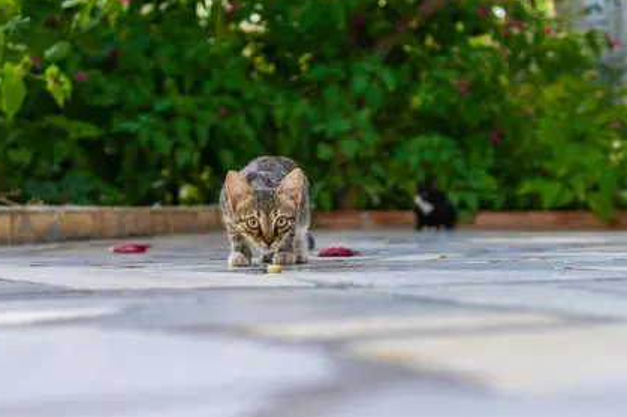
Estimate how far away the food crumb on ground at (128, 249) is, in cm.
452.0
